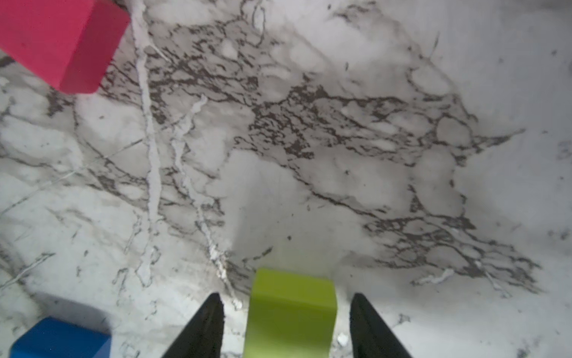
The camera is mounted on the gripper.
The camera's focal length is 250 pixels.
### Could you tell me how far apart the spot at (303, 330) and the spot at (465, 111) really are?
Approximately 89 millimeters

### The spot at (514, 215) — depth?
Approximately 91 millimeters

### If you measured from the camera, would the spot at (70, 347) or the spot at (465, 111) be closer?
The spot at (465, 111)

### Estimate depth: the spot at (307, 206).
Approximately 96 millimeters

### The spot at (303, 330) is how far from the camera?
Approximately 90 millimeters

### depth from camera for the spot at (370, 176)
Approximately 92 millimeters

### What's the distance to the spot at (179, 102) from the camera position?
Approximately 90 millimeters

